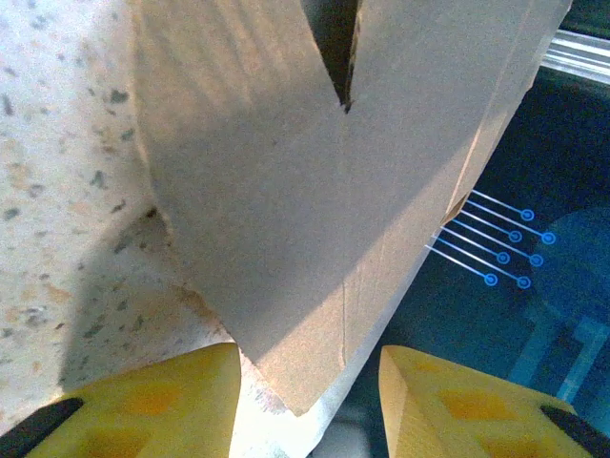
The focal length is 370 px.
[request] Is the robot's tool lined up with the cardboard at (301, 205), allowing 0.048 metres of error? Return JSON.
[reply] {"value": true}
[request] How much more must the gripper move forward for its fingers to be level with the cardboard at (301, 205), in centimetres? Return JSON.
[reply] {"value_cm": 1.7}
